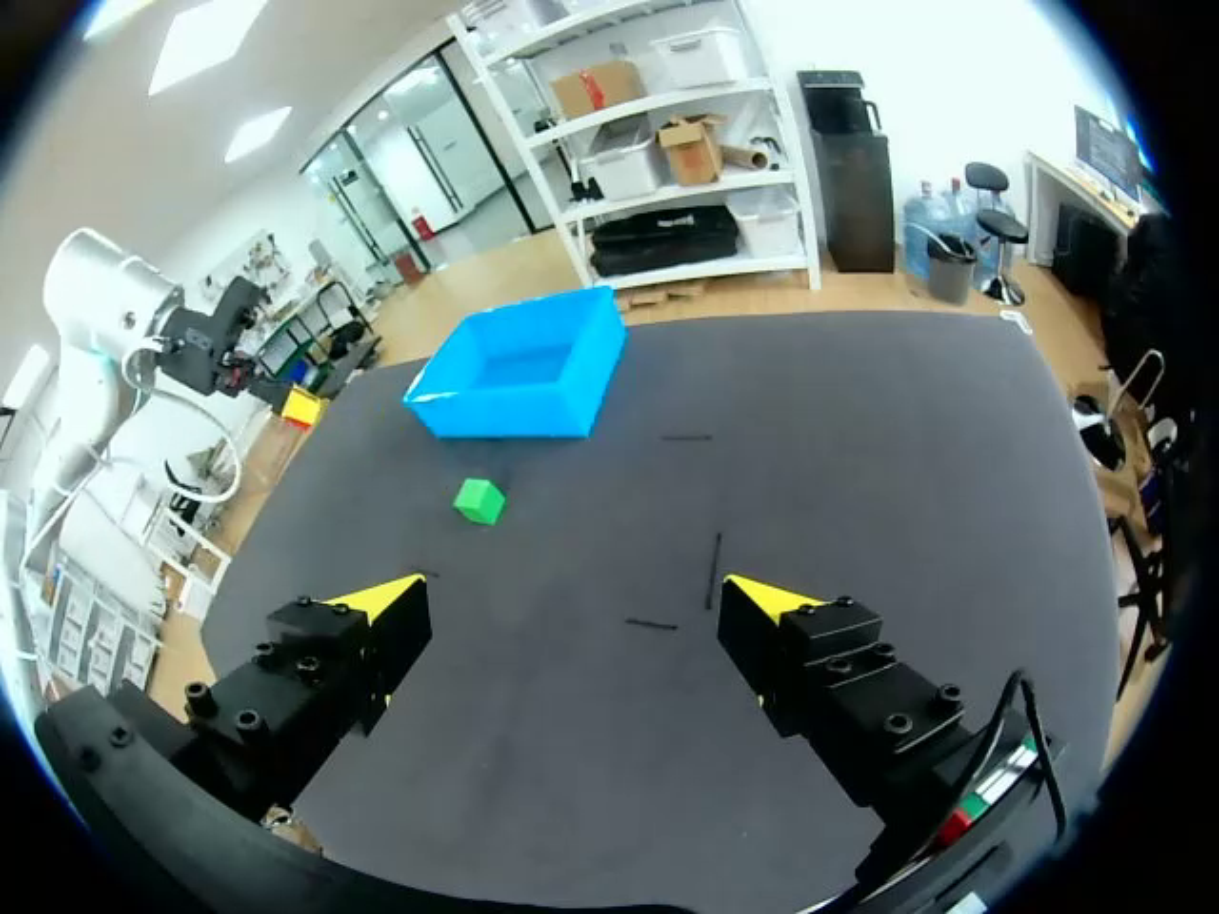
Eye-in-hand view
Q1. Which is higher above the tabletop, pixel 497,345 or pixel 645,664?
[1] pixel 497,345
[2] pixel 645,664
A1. 1

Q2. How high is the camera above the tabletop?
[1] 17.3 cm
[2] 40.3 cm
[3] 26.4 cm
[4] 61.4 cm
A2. 3

